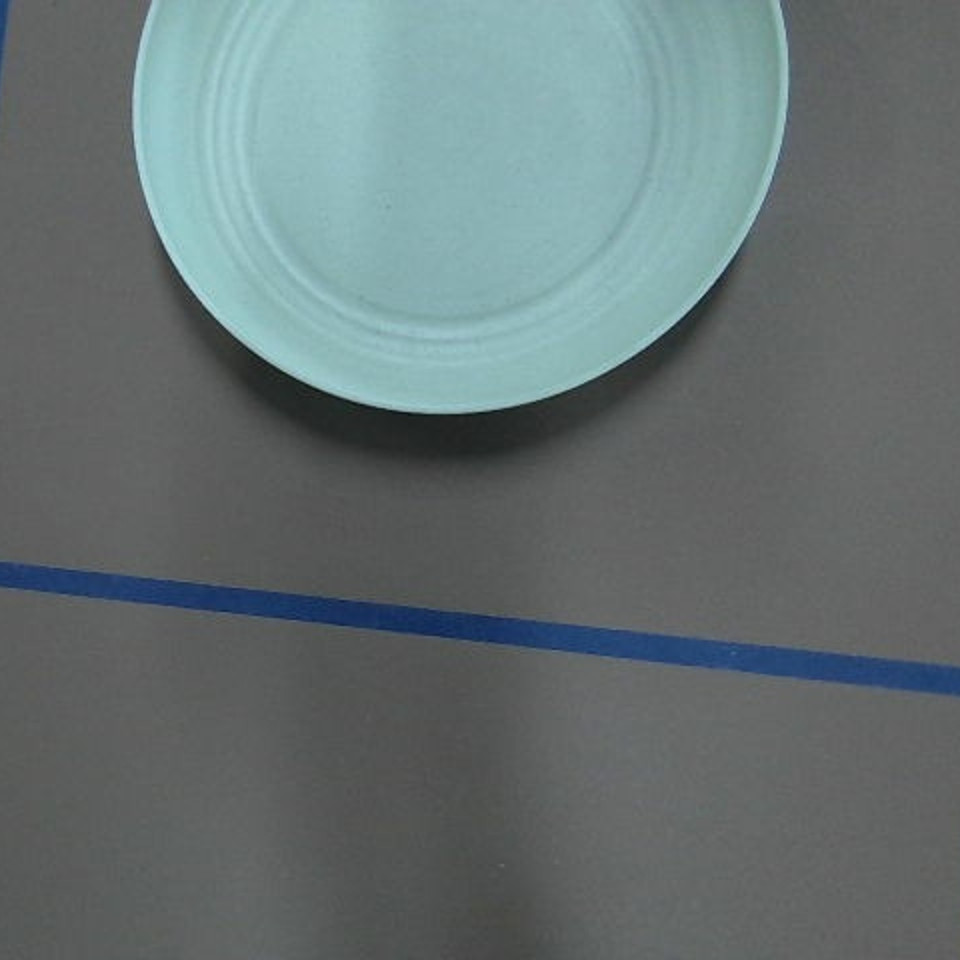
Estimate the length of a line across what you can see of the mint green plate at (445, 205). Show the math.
True span ≈ 21.3 cm
Edges: (149, 206), (759, 206)
Apparent span = 759 − 149 = 610 px
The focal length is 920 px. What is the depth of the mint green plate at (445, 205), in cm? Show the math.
Depth = focal length × true span ÷ apparent span = 920 × 21.3 ÷ 610 = 32.1 cm
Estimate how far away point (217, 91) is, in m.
0.352
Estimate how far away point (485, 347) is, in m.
0.338
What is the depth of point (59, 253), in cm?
37.1
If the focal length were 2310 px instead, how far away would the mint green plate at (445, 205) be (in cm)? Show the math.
Depth = focal length × true span ÷ apparent span = 2310 × 21.3 ÷ 610 = 80.7 cm
